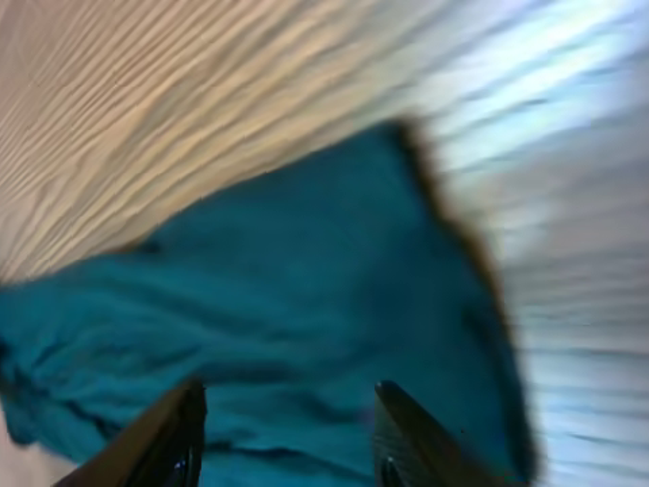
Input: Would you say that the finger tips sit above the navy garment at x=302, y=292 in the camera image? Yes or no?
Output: no
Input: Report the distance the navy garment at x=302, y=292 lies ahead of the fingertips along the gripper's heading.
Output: ~7.8 cm
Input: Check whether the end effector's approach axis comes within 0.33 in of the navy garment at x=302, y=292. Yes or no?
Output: no
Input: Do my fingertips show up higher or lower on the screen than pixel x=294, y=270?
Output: lower
